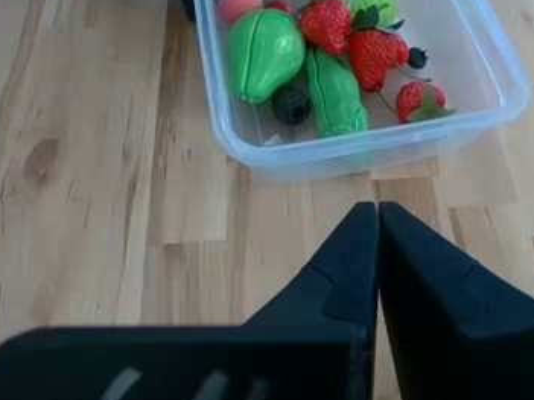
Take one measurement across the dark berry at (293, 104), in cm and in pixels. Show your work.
Physical span ≈ 2.5 cm
Opposite edges: (273, 104), (311, 104)
Span in pixels = 311 − 273 = 38 px
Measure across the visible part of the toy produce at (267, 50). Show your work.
Physical span ≈ 5.5 cm
Opposite edges: (267, 9), (267, 98)
Span in pixels = 98 − 9 = 89 px
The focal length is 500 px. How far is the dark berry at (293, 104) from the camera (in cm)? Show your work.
Distance from the camera = focal length × physical span ÷ span in pixels = 500 × 2.5 ÷ 38 = 32.9 cm
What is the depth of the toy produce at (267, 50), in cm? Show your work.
Distance from the camera = focal length × physical span ÷ span in pixels = 500 × 5.5 ÷ 89 = 30.9 cm
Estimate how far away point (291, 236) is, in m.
0.29
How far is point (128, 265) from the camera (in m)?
0.27
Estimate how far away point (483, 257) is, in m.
0.29
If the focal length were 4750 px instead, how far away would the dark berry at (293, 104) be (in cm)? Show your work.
Distance from the camera = focal length × physical span ÷ span in pixels = 4750 × 2.5 ÷ 38 = 312.5 cm
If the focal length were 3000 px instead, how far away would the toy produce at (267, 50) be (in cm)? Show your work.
Distance from the camera = focal length × physical span ÷ span in pixels = 3000 × 5.5 ÷ 89 = 185.4 cm
